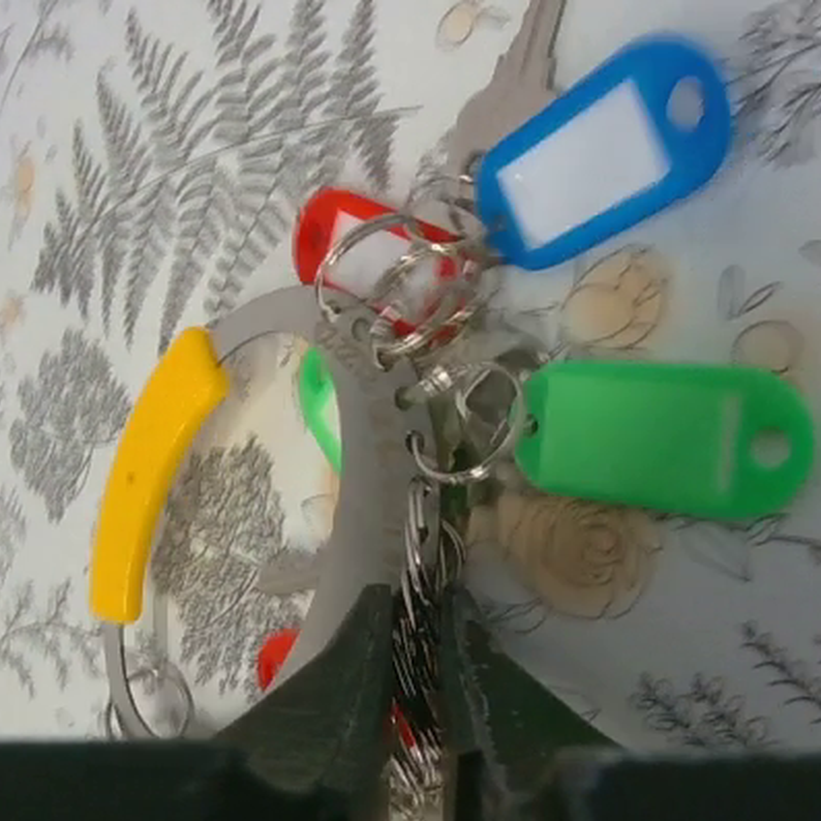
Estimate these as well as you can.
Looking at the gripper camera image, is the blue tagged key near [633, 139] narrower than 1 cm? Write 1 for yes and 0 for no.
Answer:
0
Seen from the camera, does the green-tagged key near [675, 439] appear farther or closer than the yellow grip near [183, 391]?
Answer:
Closer.
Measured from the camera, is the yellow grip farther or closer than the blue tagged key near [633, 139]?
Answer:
Farther.
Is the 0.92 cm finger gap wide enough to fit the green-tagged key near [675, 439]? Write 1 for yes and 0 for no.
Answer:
0
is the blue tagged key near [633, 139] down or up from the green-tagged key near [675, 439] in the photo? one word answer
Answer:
Up.
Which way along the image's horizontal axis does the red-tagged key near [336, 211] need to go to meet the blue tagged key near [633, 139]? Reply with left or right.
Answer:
Right.
